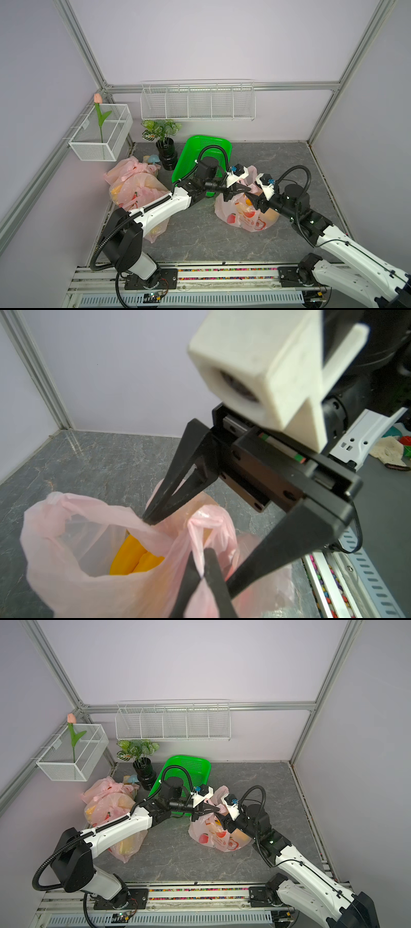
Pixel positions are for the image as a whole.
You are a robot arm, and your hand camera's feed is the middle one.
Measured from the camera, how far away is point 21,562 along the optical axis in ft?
0.986

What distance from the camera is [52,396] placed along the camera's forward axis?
1.817 feet

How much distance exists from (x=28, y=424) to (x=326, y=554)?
84.8 centimetres

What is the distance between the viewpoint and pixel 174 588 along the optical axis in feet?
0.355

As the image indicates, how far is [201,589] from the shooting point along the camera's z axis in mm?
69

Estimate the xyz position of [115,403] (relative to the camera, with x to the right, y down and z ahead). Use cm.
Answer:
(-31.2, -19.6, 58.0)

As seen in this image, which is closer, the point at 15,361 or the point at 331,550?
the point at 331,550

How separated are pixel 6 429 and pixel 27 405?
97 mm

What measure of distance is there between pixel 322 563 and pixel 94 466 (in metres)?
0.583

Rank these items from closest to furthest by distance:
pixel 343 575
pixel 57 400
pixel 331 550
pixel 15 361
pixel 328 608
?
pixel 328 608, pixel 343 575, pixel 331 550, pixel 15 361, pixel 57 400

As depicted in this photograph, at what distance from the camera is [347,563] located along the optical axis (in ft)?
1.159

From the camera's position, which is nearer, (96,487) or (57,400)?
(96,487)

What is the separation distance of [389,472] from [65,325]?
104.0 cm

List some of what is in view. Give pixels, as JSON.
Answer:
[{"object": "yellow banana", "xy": [133, 558]}]

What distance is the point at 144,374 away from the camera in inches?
20.93

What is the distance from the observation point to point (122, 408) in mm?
589

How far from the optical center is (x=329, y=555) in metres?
0.364

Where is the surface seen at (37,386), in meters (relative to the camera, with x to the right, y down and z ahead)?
(-0.534, -0.233, 0.522)
